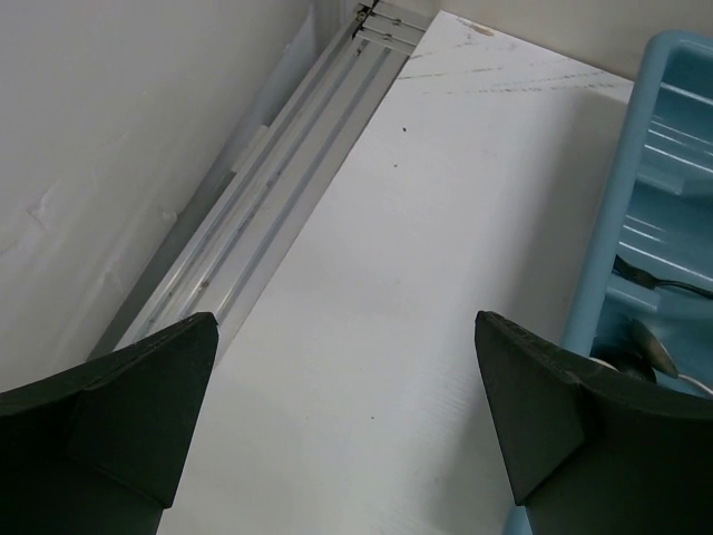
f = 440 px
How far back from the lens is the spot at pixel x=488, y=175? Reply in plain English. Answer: Seen from the camera, the spot at pixel x=488, y=175 lies at a depth of 0.441 m.
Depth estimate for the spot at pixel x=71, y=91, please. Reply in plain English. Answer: Seen from the camera, the spot at pixel x=71, y=91 lies at a depth of 0.293 m.
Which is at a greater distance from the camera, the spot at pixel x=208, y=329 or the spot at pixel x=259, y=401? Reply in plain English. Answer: Between the spot at pixel x=259, y=401 and the spot at pixel x=208, y=329, the one that lies farther from the camera is the spot at pixel x=259, y=401.
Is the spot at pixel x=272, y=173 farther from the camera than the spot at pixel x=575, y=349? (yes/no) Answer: Yes.
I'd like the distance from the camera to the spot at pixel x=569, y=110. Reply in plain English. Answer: The photo places the spot at pixel x=569, y=110 at a depth of 0.476 m.
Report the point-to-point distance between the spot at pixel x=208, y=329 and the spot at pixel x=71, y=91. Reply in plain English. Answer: In the real scene, the spot at pixel x=208, y=329 and the spot at pixel x=71, y=91 are separated by 0.251 m, point to point.
